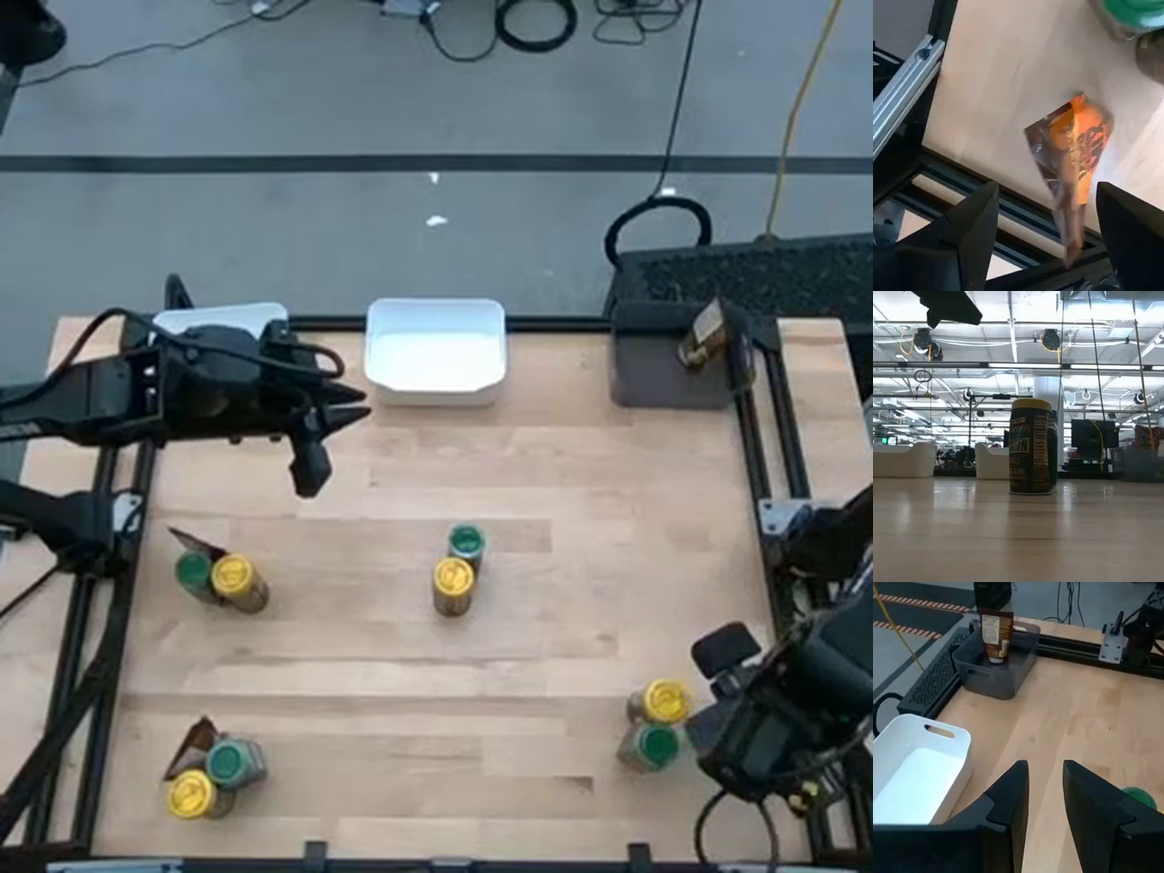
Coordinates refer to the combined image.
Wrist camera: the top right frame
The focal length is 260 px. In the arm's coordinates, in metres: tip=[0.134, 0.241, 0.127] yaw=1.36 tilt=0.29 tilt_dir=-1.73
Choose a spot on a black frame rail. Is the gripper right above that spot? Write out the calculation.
Black frame rail: pixel (934, 90)
Spot straight below the gripper: (1053, 176)
Offset right in the picture ≈ -0.134 m
Offset up in the picture ≈ 0.015 m
Picture right, in the arm's axes = (cos(yaw), sin(yaw)) = (cos(1.36), sin(1.36)) = (0.209, 0.978)
Picture up, in the arm's axes = (-sin(yaw), cos(yaw)) = (-0.978, 0.209)
Move = offset right · picture right + offset up · picture up = -0.134 · (0.209, 0.978) + 0.015 · (-0.978, 0.209) = (-0.043, -0.128) m
New position = tip + move = (0.134, 0.241) + (-0.043, -0.128) = (0.091, 0.113) m
Length of the move = √((-0.043)² + (-0.128)²) = 0.135 m
Lined up (within 0.02 m)? 0.135 ≥ 0.02, so no
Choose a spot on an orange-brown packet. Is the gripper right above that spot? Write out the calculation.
Orange-brown packet: pixel (1074, 153)
Spot straight below the gripper: (1053, 176)
Offset right in the picture ≈ 0.008 m
Offset up in the picture ≈ 0.008 m
Picture right, in the arm's axes = (cos(yaw), sin(yaw)) = (cos(1.36), sin(1.36)) = (0.209, 0.978)
Picture up, in the arm's axes = (-sin(yaw), cos(yaw)) = (-0.978, 0.209)
Move = offset right · picture right + offset up · picture up = 0.008 · (0.209, 0.978) + 0.008 · (-0.978, 0.209) = (-0.006, 0.009) m
New position = tip + move = (0.134, 0.241) + (-0.006, 0.009) = (0.128, 0.250) m
Length of the move = √((-0.006)² + 0.009²) = 0.011 m
Lined up (within 0.02 m)? 0.011 < 0.02, so yes
